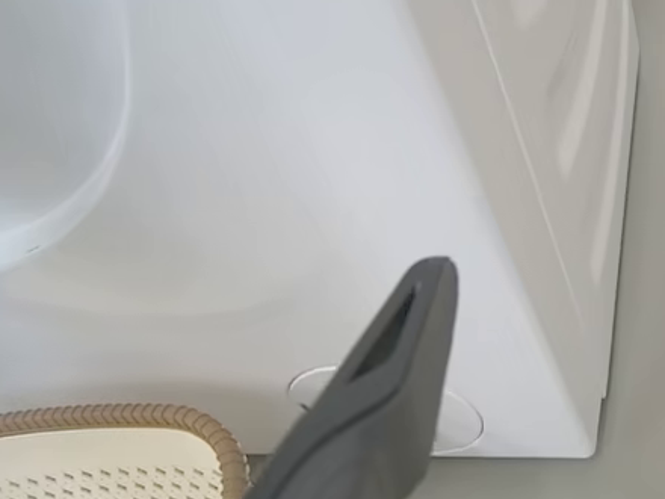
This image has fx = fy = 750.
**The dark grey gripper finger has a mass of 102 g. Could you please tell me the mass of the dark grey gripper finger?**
The dark grey gripper finger has a mass of 102 g.

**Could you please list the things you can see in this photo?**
I can see a glossy white appliance-like object, a dark grey gripper finger, and a cream perforated item with a ribbed tan rim.

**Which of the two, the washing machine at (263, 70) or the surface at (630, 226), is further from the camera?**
Looks like the surface at (630, 226).

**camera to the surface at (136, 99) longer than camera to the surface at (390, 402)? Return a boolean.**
True

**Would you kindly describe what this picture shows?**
A dark grey gripper finger reaches in front of a glossy white surface with a rounded recess at the left, while part of a cream perforated item with a tan rim shows at the lower left.

